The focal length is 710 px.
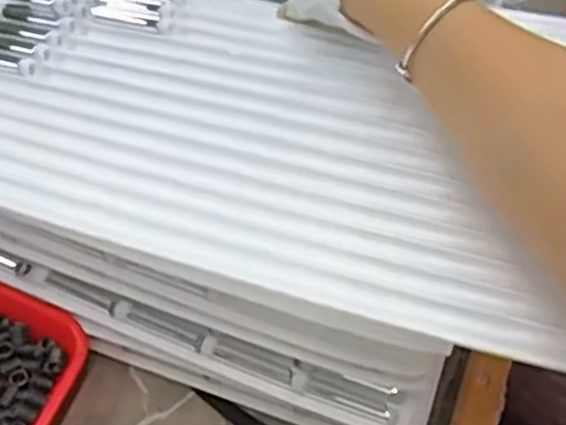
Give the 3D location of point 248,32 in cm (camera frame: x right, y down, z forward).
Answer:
(-2.5, -13.1, 53.0)

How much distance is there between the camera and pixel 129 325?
0.48 m

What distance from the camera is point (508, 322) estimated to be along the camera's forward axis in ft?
1.19

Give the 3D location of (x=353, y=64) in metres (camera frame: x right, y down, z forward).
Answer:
(0.049, -0.102, 0.500)

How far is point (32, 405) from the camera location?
0.47 metres

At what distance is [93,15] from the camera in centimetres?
54.5

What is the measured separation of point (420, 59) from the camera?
1.360 ft

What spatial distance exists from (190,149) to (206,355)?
135 mm

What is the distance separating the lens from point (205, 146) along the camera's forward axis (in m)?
0.47

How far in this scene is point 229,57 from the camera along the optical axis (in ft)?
1.68

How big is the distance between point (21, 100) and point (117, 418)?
227 millimetres

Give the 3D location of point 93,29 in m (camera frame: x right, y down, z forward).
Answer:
(-0.140, -0.134, 0.539)

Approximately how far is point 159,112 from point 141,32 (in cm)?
8.3

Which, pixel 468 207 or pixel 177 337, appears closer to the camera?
pixel 468 207

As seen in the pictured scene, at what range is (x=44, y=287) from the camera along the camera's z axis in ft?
1.61

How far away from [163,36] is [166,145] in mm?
102

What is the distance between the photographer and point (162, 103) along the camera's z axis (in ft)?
1.59

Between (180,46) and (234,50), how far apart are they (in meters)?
0.04

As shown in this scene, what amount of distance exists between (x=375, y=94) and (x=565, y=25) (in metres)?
0.18
